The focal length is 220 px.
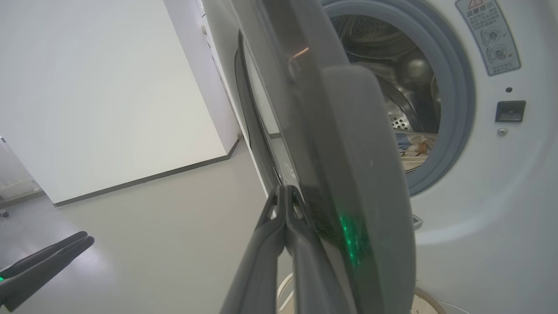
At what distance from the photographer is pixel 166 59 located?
58.30 inches

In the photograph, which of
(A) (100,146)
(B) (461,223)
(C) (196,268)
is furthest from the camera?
(A) (100,146)

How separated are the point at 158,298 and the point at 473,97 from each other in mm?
887

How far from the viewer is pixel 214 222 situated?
963 millimetres

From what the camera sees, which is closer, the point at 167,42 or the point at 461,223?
the point at 461,223

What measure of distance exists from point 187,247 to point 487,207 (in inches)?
36.26

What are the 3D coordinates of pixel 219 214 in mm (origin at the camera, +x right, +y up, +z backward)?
(-267, -269, -1010)

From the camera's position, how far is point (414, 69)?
51.4 cm

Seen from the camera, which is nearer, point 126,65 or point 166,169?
point 126,65

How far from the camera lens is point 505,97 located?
19.4 centimetres

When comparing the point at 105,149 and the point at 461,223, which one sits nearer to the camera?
the point at 461,223

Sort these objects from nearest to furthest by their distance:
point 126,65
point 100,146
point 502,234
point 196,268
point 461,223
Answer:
point 502,234, point 461,223, point 196,268, point 126,65, point 100,146

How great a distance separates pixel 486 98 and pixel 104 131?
201.3 cm

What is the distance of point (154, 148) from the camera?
1613 mm

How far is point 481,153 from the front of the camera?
0.757 ft

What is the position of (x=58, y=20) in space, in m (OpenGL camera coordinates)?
(-1.326, 0.845, -1.204)

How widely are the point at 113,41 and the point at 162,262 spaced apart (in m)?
1.385

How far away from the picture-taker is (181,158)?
1680 millimetres

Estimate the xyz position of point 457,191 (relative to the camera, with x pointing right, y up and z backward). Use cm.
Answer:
(23.6, -4.3, -26.7)

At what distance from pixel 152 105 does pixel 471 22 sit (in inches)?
67.88

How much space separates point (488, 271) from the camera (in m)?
0.262

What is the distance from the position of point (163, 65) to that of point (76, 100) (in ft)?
2.155

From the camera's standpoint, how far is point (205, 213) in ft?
3.446
